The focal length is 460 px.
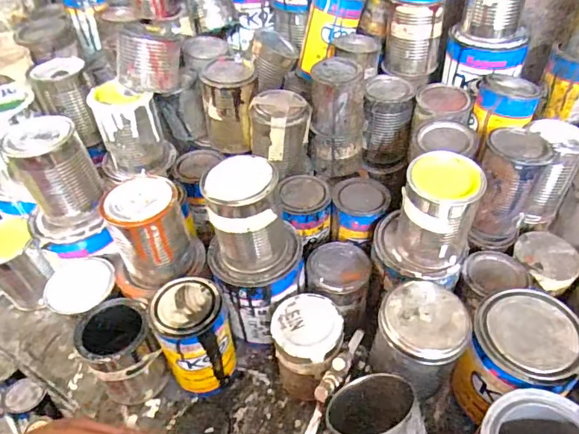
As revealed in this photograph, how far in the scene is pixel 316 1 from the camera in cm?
66.3

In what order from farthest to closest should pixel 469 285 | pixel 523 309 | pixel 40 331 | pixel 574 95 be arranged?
pixel 40 331
pixel 574 95
pixel 469 285
pixel 523 309

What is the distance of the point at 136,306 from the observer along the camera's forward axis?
519 mm

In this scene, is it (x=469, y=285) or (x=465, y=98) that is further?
(x=465, y=98)

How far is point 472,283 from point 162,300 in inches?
13.16

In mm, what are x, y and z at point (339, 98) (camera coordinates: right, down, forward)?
(62, -145, 563)

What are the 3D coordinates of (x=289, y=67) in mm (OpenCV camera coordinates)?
(1, -233, 722)

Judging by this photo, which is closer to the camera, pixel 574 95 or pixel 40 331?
pixel 574 95

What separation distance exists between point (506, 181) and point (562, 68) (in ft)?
0.628

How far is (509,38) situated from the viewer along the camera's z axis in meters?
0.574

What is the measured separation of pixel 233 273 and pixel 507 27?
45.7 centimetres

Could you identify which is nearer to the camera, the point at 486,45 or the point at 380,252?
the point at 380,252

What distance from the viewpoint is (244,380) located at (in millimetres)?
550

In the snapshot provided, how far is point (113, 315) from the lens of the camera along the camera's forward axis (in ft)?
1.793

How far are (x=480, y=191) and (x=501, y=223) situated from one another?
13.1 centimetres

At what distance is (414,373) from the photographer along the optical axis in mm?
402

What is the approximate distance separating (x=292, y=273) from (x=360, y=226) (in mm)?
112

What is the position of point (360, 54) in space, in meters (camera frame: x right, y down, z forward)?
(0.097, -0.224, 0.629)

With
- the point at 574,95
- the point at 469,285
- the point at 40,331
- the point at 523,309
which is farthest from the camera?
the point at 40,331

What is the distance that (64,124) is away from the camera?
0.529 m

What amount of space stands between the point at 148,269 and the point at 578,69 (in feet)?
1.838

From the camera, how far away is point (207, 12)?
71.8cm

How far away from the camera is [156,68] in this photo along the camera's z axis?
0.582m
